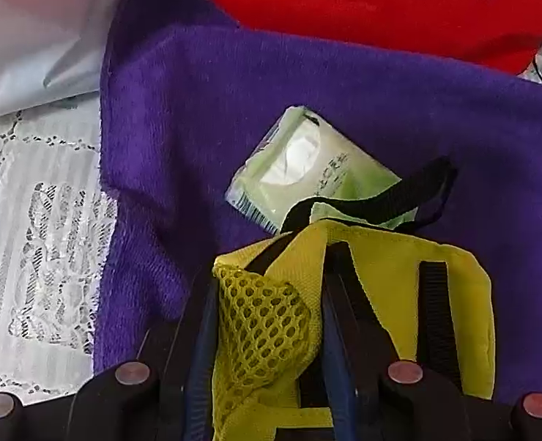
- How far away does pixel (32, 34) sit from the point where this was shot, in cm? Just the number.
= 16.2
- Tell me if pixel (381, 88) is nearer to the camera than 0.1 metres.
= nope
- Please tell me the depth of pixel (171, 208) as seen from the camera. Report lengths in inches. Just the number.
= 6.9
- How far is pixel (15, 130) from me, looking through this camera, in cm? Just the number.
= 20.8
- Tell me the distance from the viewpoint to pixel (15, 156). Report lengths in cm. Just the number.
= 20.4
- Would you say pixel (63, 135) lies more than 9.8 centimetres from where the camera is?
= yep
